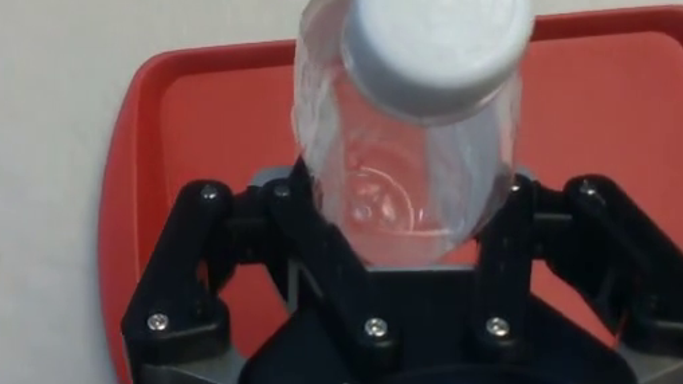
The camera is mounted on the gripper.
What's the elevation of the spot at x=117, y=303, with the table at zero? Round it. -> ~1 in
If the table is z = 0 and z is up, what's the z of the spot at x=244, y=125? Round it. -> ~0 in
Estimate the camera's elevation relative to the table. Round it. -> ~19 in
